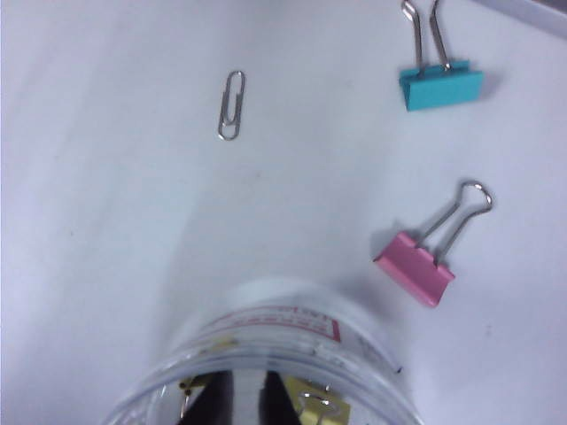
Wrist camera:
The distance from the camera to pixel (306,231) is 15.8 cm.
The pink clip at (416,266) and the paperclip at (232,106) are 9.4 cm apart.
A string stretched from pixel (383,212) to pixel (530,246) would measure 5.5 cm.
The depth of the paperclip at (232,106) is 16.2 cm.
The pink clip at (416,266) appears at a camera distance of 14.7 cm.
The camera sees pixel (392,311) at a depth of 15.4 cm.
From the viewpoint of this photo, pixel (530,246) is 15.0 cm away.
